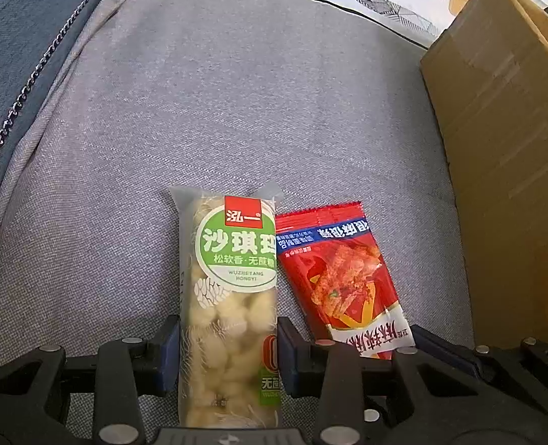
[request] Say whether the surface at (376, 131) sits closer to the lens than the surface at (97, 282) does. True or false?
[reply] False.
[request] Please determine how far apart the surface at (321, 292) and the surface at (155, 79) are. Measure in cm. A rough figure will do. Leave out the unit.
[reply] 18
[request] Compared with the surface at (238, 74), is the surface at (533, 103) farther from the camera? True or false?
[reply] False.
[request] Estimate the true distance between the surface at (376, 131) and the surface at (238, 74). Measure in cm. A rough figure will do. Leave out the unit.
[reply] 11
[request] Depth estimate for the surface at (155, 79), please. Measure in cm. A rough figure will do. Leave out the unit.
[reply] 24
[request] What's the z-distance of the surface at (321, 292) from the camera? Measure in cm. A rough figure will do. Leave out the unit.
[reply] 16
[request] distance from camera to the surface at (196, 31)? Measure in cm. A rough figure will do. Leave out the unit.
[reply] 27
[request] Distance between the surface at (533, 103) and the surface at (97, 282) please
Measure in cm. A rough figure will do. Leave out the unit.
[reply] 28
